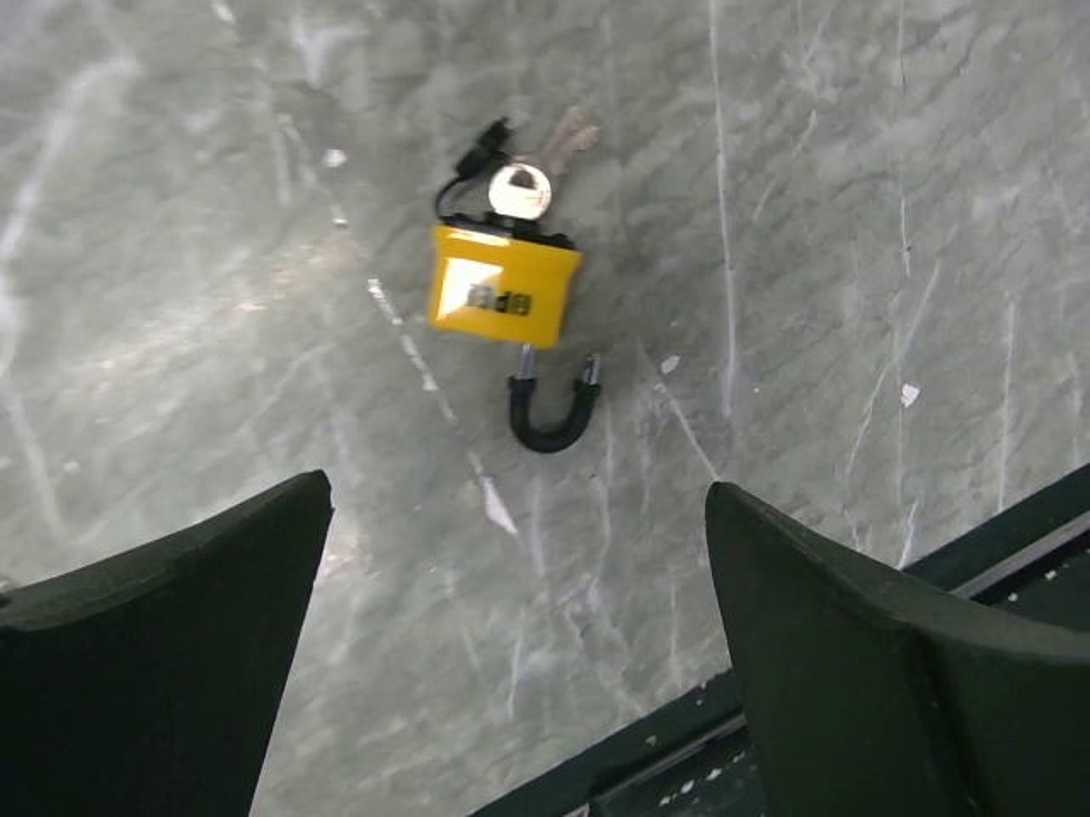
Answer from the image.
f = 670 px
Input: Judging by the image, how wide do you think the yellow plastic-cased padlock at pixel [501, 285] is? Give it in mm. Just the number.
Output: 44
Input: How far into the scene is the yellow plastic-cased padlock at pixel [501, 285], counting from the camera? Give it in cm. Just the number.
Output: 21.8
